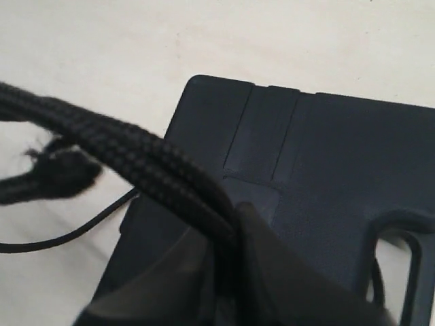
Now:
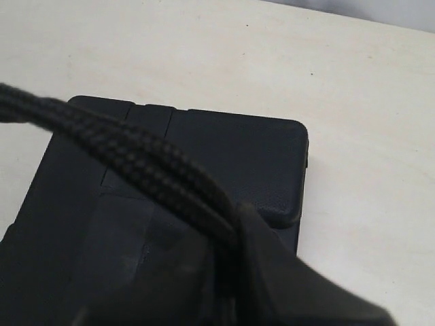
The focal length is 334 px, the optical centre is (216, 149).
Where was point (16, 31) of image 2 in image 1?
[126, 8]
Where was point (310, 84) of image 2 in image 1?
out of view
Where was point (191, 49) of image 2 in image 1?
[304, 27]
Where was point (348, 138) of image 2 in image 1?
out of view
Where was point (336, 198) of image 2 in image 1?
out of view
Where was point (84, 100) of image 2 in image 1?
[205, 80]
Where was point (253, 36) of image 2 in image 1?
[377, 12]
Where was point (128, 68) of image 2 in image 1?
[236, 47]
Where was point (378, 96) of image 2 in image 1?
out of view
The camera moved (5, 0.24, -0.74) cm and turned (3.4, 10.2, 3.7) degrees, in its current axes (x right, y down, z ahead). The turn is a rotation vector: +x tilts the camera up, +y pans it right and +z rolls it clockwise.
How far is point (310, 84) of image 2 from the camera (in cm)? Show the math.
Same point in image 1: out of view, so can't triangulate
Depth ≈ 35.0 cm
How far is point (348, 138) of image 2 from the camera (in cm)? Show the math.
Same point in image 1: out of view, so can't triangulate
Depth ≈ 31.7 cm
